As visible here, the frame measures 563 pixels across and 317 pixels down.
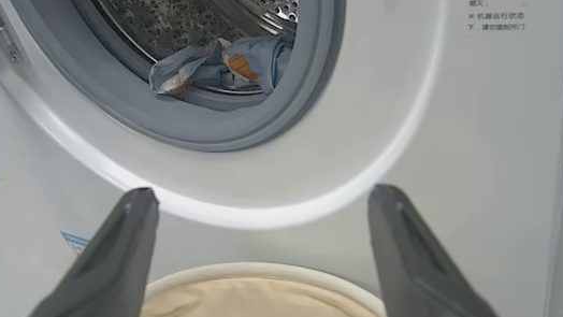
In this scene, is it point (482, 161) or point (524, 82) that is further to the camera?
point (482, 161)

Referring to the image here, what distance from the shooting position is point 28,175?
663mm

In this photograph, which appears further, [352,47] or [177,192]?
[177,192]

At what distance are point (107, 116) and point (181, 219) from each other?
130 millimetres

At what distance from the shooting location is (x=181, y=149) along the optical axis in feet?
1.696

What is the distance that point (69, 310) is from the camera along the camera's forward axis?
0.247 feet

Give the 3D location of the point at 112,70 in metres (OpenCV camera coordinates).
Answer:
(-0.174, -0.090, 0.529)

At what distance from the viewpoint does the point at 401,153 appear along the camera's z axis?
36.8 cm

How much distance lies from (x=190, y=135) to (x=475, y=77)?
10.82 inches

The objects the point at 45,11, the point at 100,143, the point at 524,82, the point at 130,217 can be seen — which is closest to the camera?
the point at 130,217

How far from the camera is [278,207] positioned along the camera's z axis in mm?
491

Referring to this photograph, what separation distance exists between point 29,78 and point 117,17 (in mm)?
113

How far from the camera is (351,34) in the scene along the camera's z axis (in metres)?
0.350

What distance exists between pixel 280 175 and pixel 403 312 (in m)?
0.384

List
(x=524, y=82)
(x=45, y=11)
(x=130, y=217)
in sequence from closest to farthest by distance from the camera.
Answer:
(x=130, y=217)
(x=524, y=82)
(x=45, y=11)

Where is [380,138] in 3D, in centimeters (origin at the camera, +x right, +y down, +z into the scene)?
(7.1, -1.5, 39.0)

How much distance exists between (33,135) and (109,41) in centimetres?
14.8

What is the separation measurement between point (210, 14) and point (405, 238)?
0.674 m

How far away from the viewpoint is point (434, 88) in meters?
0.326

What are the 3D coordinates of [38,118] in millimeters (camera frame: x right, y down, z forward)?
(-264, -43, 558)

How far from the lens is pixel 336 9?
34.4cm

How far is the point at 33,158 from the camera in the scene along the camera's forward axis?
2.036 feet
